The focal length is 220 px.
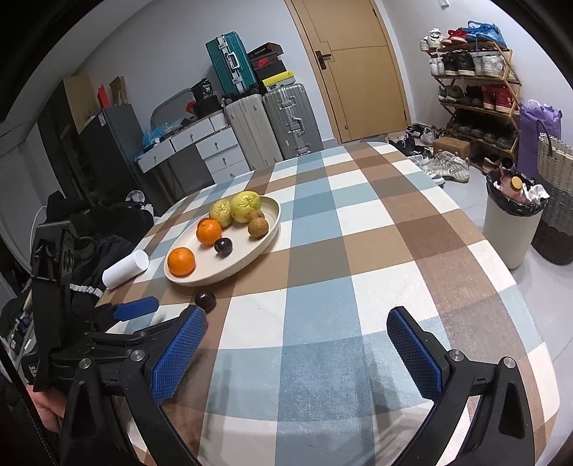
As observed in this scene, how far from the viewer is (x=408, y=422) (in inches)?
3.72

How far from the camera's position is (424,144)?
60.81 inches

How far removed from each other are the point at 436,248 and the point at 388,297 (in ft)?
0.26

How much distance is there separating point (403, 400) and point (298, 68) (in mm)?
2429

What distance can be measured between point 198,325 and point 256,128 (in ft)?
5.93

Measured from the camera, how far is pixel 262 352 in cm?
17.3

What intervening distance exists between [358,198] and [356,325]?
20.6 cm

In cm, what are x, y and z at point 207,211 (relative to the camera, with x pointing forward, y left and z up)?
(47.8, 20.8, 8.7)

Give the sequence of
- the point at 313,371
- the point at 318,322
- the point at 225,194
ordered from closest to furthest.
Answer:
the point at 313,371, the point at 318,322, the point at 225,194

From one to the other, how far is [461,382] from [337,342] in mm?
119

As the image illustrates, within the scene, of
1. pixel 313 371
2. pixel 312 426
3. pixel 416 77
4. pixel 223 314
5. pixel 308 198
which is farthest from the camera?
pixel 416 77

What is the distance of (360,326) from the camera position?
16.5 cm

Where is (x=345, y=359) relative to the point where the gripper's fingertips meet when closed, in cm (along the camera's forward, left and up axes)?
(1.8, -3.5, -4.6)

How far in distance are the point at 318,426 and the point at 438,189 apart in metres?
0.33

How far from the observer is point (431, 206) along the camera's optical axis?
0.816 ft

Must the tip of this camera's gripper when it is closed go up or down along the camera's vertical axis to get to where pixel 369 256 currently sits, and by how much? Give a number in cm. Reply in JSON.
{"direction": "up", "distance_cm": 2.9}

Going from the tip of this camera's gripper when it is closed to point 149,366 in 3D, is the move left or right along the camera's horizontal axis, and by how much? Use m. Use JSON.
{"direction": "left", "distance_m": 0.055}

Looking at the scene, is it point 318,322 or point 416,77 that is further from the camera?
point 416,77

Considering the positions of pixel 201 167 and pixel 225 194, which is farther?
pixel 201 167

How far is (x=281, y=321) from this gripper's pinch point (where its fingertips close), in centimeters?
7.2

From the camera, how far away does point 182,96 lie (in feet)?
5.31

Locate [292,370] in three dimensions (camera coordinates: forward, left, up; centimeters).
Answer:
(15.3, 0.4, -9.4)

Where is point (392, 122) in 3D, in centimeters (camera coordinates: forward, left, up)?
(203.6, -108.0, 143.3)

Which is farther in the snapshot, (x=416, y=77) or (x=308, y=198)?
(x=416, y=77)

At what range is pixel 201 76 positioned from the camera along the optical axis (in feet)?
5.09

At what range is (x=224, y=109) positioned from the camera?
1.47 m

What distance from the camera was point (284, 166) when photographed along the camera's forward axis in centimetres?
54.8
